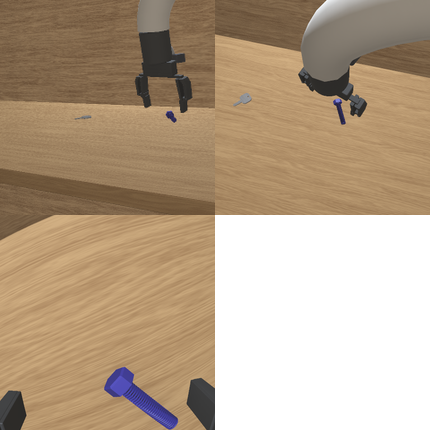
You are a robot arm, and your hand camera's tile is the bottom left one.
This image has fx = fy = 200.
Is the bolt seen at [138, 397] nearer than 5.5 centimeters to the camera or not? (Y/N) N.
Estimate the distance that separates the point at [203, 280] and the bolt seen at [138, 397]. 105 millimeters.
